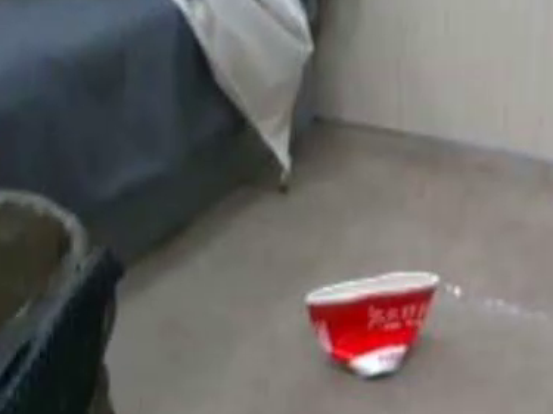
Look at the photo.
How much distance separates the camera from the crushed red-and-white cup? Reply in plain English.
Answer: The z-distance from the camera to the crushed red-and-white cup is 0.845 m.
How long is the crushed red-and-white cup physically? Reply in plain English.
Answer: End to end, the crushed red-and-white cup spans about 0.128 m.
